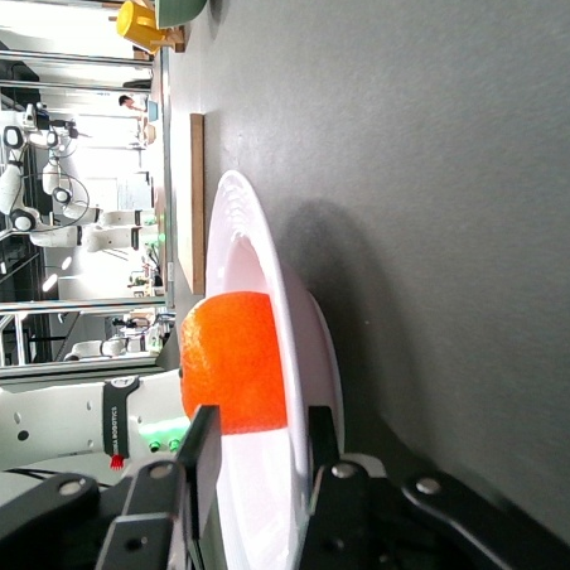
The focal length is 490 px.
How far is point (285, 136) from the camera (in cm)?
26.2
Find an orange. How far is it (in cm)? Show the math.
Pixel: (231, 352)
Edge pixels: (222, 294), (237, 432)
Span in the image = √((237 − 222)² + (432 − 294)²) = 139 px
Actual span ≈ 6.0 cm
Depth = focal length × actual span ÷ span in the image = 490 × 6.0 ÷ 139 = 21.2 cm
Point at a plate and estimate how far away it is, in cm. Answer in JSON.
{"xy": [264, 478], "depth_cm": 25.8}
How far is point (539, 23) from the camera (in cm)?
9.3
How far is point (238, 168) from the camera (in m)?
0.392
